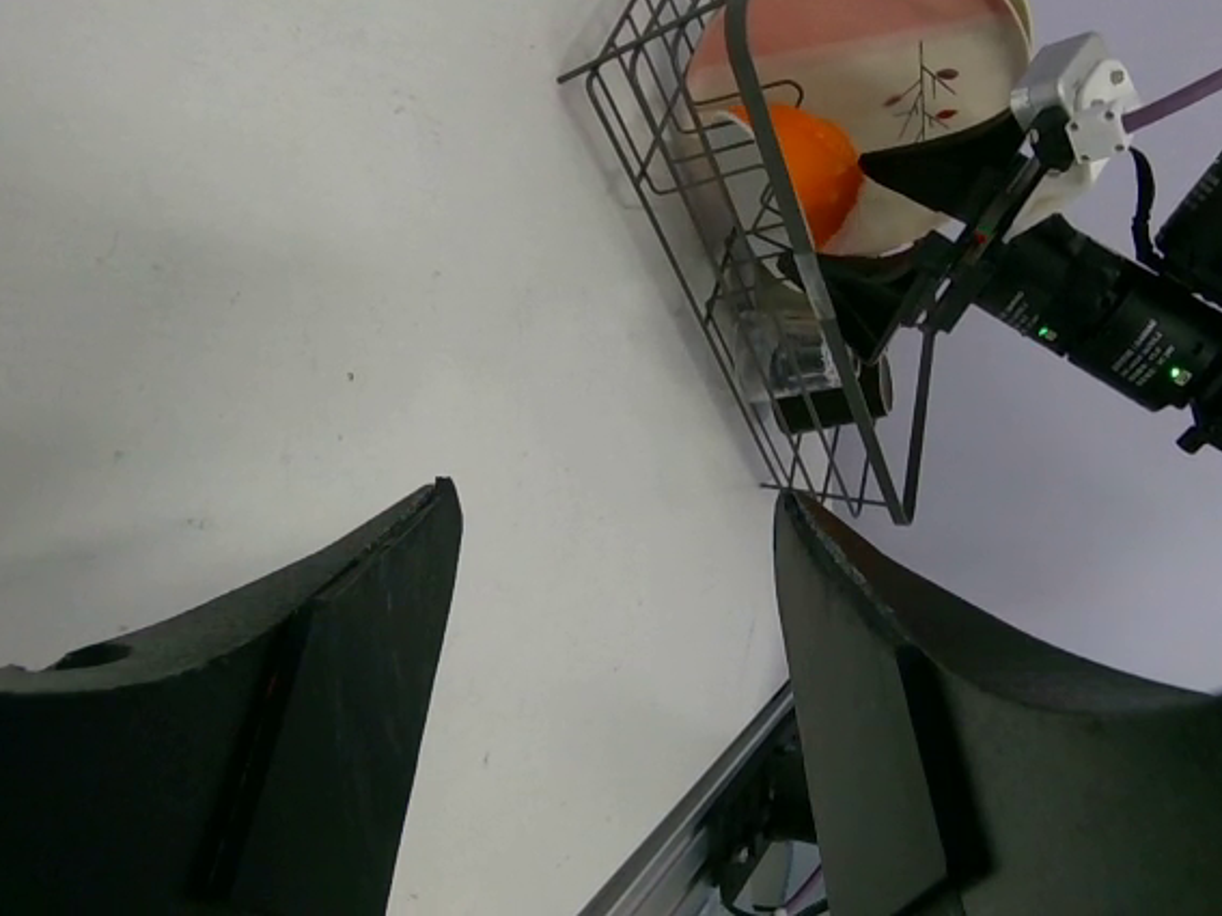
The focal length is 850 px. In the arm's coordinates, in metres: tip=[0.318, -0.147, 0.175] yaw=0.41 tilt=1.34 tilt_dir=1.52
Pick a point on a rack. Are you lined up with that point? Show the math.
Rack: at (802, 389)
Spot straight below the gripper: (91, 513)
Gap right in the picture ~ 0.404 m
Gap up in the picture ~ 0.101 m
Picture right, in the arm's axes = (cos(yaw), sin(yaw)) = (cos(0.41), sin(0.41)) = (0.917, 0.399)
Picture up, in the arm's axes = (-sin(yaw), cos(yaw)) = (-0.399, 0.917)
Move = gap right * picture right + gap up * picture up = 0.404 * (0.917, 0.399) + 0.101 * (-0.399, 0.917) = (0.330, 0.254) m
Goal = tip + move = (0.318, -0.147) + (0.330, 0.254) = (0.648, 0.107) m
Length of the move = sqrt(0.330**2 + 0.254**2) = 0.416 m
Lined up (within 0.02 m)? 0.416 >= 0.02, so no
